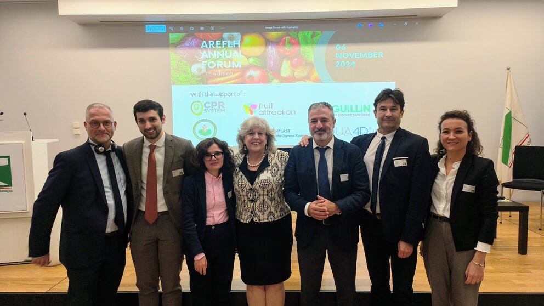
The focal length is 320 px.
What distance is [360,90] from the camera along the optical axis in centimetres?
547

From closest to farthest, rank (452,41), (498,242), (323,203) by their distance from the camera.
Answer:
(323,203)
(498,242)
(452,41)

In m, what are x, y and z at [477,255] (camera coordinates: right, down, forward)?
(1.20, 0.60, 1.87)

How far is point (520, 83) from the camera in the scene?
5574 millimetres

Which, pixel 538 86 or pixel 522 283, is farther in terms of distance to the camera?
pixel 538 86

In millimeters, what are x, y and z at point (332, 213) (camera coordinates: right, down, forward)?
(376, 376, 2014)

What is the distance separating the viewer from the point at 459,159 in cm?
201

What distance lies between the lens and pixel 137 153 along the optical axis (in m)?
2.19

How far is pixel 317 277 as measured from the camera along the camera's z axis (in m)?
2.13

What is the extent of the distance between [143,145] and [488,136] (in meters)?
5.82

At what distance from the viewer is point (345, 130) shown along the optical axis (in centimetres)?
545

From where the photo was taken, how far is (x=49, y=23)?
557 centimetres

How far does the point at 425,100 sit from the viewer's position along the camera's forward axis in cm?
553

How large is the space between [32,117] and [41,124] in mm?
211

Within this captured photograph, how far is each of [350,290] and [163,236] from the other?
129 cm

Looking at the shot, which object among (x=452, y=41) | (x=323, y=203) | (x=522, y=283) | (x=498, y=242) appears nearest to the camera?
(x=323, y=203)

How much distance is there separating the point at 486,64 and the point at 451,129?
4.55 metres

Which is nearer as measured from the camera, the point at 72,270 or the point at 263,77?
the point at 72,270

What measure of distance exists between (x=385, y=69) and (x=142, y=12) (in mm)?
4064

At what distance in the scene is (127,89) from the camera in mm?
5633

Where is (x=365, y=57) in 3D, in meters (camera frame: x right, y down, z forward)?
(1.58, -1.61, 5.44)

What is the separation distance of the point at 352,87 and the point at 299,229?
3858 millimetres

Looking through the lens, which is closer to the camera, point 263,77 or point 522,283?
point 522,283
